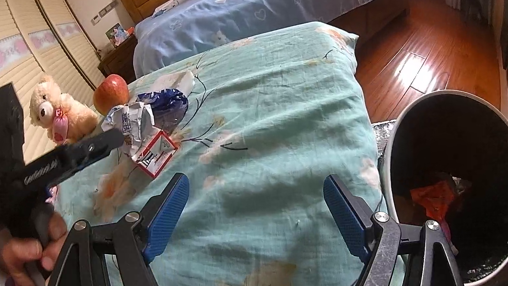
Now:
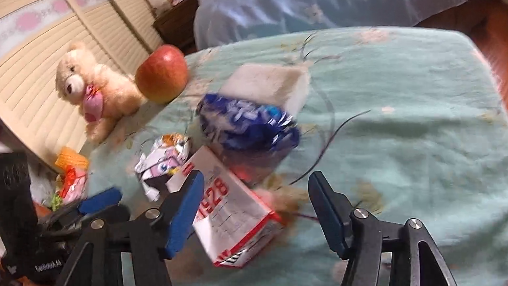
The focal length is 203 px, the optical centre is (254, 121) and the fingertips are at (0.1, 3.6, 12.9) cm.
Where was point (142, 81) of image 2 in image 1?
[98, 100]
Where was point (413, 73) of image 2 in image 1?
[260, 56]
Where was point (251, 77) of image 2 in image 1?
[162, 81]
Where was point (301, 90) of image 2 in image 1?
[187, 81]
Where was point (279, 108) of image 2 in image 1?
[173, 89]
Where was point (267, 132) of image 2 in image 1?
[166, 99]
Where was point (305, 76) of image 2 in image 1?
[190, 73]
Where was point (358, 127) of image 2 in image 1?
[218, 92]
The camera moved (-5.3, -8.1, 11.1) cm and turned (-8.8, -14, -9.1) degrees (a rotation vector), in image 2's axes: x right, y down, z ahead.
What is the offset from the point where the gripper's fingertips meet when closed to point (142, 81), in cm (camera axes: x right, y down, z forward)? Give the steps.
Same point in image 1: (98, 100)
Lens distortion: too large to triangulate
Depth by eye ≈ 26.0 cm
Right of the camera ≈ -16.3 cm
Down from the camera ≈ -5.8 cm
Offset = (right, down, depth) − fingertips = (-16.3, -5.8, 26.0) − (0.1, 3.6, 12.9) = (-16.4, -9.4, 13.1) cm
Would closing now pinch that exact spot? no
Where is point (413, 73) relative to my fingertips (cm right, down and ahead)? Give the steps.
Same point in image 1: (260, 56)
Lens distortion: too large to triangulate
Depth by eye ≈ 13.6 cm
Right of the camera ≈ 14.2 cm
Down from the camera ≈ -4.3 cm
Offset = (right, down, depth) − fingertips = (14.2, -4.3, 13.6) − (0.1, 3.6, 12.9) = (14.1, -7.9, 0.7) cm
Would closing now pinch that exact spot? no
